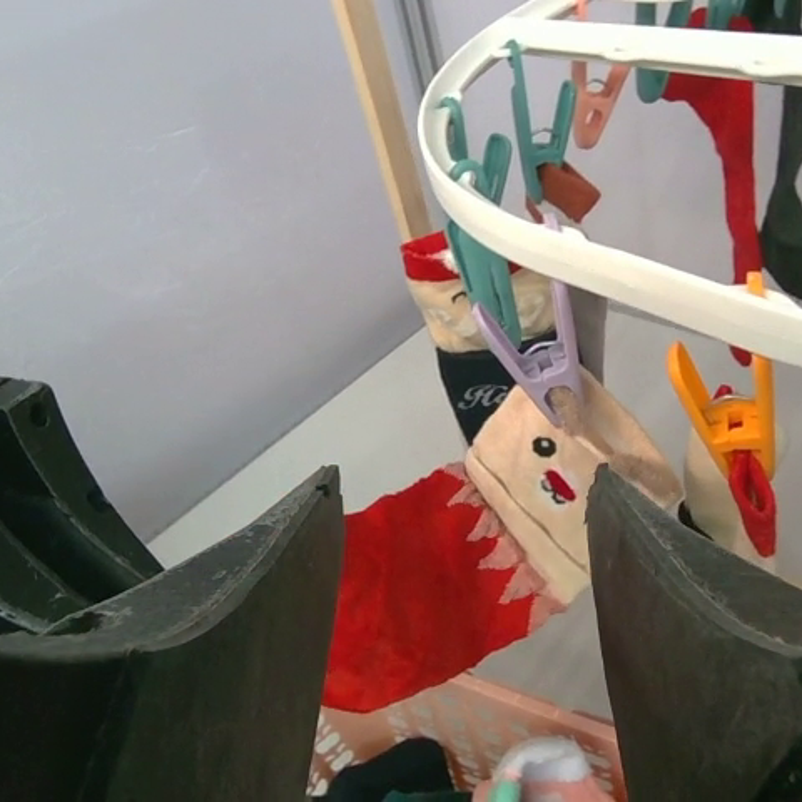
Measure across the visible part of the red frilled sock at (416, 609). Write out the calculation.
Real span ≈ 6.4 cm
Edges: (363, 512), (453, 675)
Span in pixels = sqrt((453 - 363)^2 + (675 - 512)^2) = 186 px
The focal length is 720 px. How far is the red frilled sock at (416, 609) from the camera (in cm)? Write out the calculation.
Depth = focal length * real span / span in pixels = 720 * 6.4 / 186 = 24.8 cm
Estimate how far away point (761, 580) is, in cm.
9.0
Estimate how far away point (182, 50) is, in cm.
68.5
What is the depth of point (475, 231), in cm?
21.9
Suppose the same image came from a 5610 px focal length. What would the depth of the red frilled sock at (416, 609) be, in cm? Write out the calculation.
Depth = focal length * real span / span in pixels = 5610 * 6.4 / 186 = 193.0 cm
